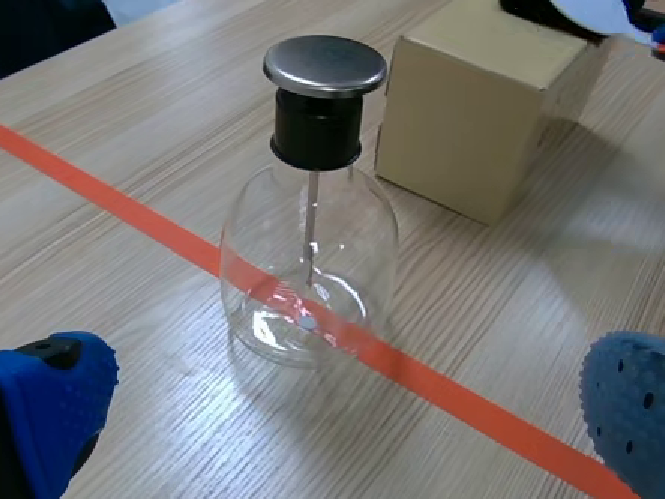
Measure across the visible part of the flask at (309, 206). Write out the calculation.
Real size ≈ 15.7 cm
Endpoints: (309, 36), (309, 365)
Apparent size = 365 − 36 = 329 px
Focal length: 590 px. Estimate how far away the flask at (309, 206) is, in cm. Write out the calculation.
Distance = focal length × real size ÷ apparent size = 590 × 15.7 ÷ 329 = 28.2 cm
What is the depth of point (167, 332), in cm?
33.9
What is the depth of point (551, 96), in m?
0.348
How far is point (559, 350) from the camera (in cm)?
33.9
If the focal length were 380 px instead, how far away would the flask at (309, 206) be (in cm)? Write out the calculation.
Distance = focal length × real size ÷ apparent size = 380 × 15.7 ÷ 329 = 18.1 cm
